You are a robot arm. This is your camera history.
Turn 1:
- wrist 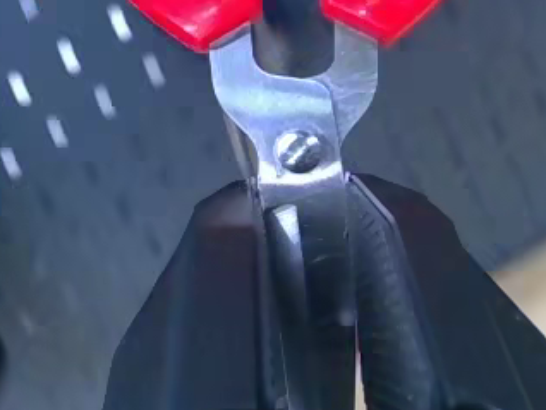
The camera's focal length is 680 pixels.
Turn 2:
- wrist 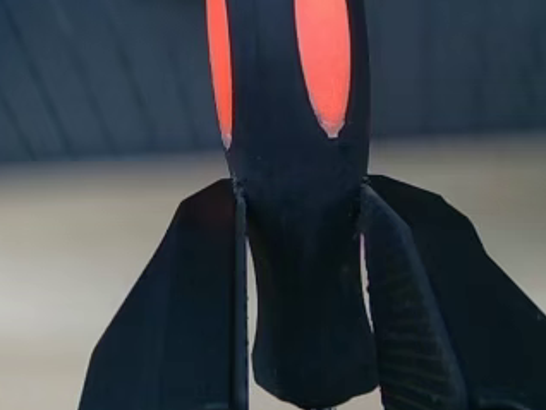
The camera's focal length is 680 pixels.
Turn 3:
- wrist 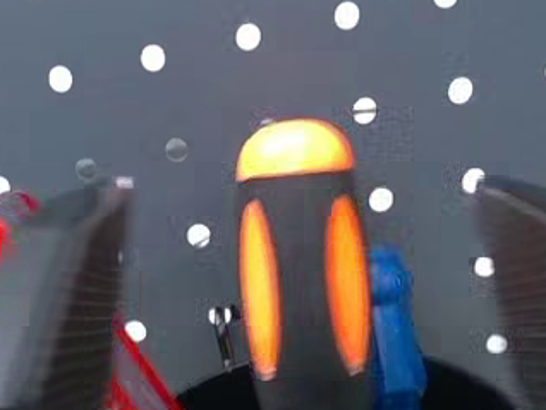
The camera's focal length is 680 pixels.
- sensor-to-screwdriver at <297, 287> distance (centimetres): 11.5
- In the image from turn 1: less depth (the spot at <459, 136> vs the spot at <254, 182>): spot at <254, 182>
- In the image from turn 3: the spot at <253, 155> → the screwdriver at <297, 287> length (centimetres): 2.3
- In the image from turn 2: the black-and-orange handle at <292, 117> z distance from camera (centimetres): 9.2
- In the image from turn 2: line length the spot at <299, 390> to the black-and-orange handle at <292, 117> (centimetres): 4.1
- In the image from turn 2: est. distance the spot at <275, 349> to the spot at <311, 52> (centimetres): 4.4
